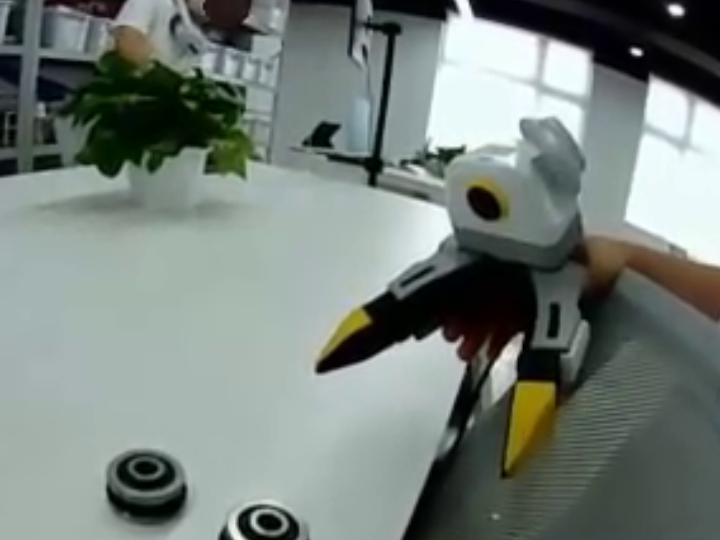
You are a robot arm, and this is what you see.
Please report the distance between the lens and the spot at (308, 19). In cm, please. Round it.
~577 centimetres
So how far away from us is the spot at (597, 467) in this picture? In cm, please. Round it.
~24 centimetres
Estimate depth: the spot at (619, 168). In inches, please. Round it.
~210 inches
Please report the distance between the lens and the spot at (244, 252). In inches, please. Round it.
~31 inches
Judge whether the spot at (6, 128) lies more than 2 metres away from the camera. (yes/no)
yes
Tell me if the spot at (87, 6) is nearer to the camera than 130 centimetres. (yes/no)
no
